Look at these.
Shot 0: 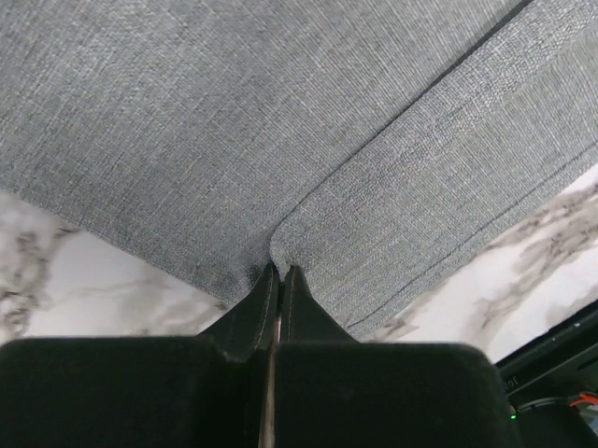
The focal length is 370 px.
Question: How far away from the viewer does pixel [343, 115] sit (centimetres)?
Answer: 12.3 centimeters.

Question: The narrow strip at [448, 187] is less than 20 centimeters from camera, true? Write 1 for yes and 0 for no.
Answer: 1

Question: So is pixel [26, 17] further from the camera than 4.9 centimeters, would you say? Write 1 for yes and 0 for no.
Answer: 1

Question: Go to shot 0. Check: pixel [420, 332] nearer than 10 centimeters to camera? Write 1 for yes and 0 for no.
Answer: 0

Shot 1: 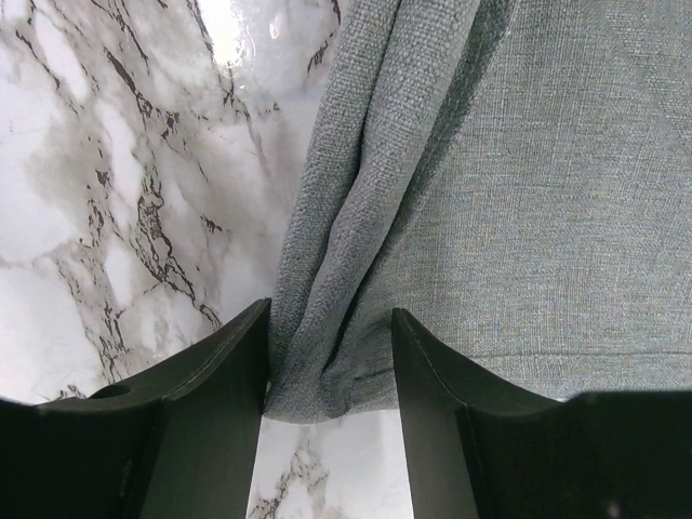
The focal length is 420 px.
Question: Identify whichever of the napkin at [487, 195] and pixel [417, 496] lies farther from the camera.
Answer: The napkin at [487, 195].

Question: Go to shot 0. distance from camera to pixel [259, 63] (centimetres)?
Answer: 11.0 centimeters.

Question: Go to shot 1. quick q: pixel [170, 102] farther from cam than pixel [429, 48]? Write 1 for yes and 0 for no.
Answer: 1

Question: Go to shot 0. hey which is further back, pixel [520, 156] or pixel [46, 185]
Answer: Pixel [520, 156].

